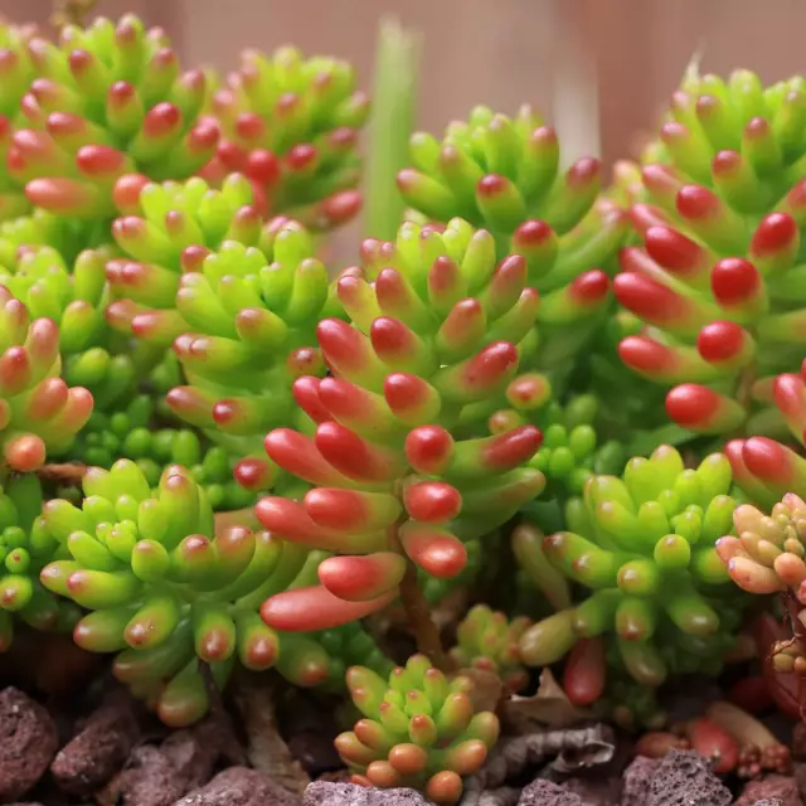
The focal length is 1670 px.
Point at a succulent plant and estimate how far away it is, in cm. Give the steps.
Pixel: (407, 425)
Opposite edges: (331, 625), (475, 232)
Size in pixels = √((475 − 331)² + (625 − 232)²) = 419 px
Real size ≈ 5.7 cm
Distance = focal length × real size ÷ size in pixels = 1670 × 5.7 ÷ 419 = 22.7 cm
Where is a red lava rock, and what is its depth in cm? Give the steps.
Pixel: (97, 747)
Opposite edges: (64, 791), (131, 702)
Size in pixels = √((131 − 64)² + (791 − 702)²) = 111 px
Real size ≈ 1.6 cm
Distance = focal length × real size ÷ size in pixels = 1670 × 1.6 ÷ 111 = 24.1 cm
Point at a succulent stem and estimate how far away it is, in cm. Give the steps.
Pixel: (420, 612)
Opposite edges: (391, 529), (440, 670)
Size in pixels = √((440 − 391)² + (670 − 529)²) = 149 px
Real size ≈ 2.2 cm
Distance = focal length × real size ÷ size in pixels = 1670 × 2.2 ÷ 149 = 24.7 cm
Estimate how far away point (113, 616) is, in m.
0.233
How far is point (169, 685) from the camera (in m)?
0.243
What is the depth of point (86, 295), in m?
0.259
